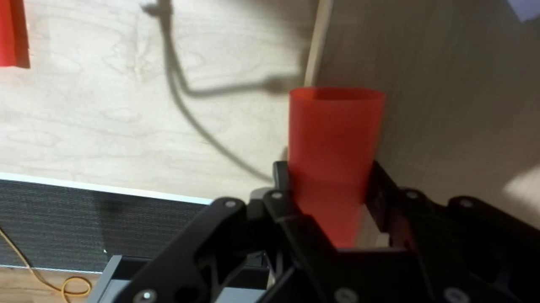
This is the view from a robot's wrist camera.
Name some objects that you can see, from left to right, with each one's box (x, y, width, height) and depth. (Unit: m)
1. red object: [0, 0, 30, 68]; 0.201 m
2. red object: [289, 88, 96, 160]; 0.139 m
3. wooden stick: [304, 0, 29, 86]; 0.147 m

